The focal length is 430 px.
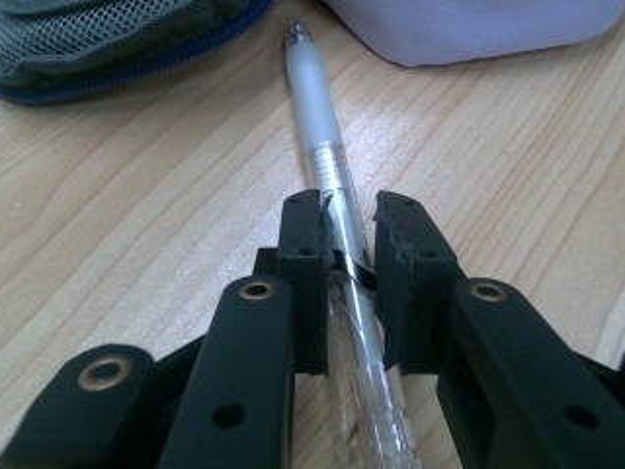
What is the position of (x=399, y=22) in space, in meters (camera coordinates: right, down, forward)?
(0.027, -0.065, 0.129)

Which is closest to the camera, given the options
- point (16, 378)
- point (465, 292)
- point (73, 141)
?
point (465, 292)

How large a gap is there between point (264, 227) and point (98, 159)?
5.3cm

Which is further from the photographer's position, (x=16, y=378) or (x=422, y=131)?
(x=422, y=131)

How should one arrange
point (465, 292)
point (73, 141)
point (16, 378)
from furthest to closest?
point (73, 141)
point (16, 378)
point (465, 292)

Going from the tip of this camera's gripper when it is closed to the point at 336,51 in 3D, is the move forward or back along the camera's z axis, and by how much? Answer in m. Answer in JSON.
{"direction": "forward", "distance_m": 0.031}

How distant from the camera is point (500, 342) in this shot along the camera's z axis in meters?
0.061

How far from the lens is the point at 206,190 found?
12.1 cm

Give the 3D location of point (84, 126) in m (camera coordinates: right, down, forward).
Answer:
(-0.068, -0.033, 0.129)

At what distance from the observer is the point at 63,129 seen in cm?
12.8

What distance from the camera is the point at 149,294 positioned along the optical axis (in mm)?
108

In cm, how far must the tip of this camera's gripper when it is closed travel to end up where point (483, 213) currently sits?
4.0

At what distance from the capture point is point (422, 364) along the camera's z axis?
0.266ft

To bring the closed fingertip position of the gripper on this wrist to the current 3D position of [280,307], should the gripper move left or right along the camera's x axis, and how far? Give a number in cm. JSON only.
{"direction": "left", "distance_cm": 1.8}

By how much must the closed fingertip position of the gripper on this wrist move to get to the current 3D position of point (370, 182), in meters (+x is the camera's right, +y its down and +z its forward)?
(0.004, -0.022, 0.007)

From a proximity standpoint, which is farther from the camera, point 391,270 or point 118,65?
point 118,65

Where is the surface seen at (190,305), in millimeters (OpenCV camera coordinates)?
(-31, 18, 107)

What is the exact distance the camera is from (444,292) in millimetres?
76

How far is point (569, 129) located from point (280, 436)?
0.134 m

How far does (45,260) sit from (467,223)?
114mm

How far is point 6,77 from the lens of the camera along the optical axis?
0.382ft

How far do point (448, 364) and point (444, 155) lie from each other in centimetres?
7.3

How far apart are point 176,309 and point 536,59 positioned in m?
0.143

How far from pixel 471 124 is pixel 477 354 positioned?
0.092 metres

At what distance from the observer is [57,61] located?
11.2cm

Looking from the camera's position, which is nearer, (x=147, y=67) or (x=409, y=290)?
(x=409, y=290)

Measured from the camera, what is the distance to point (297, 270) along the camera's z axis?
7.6 centimetres
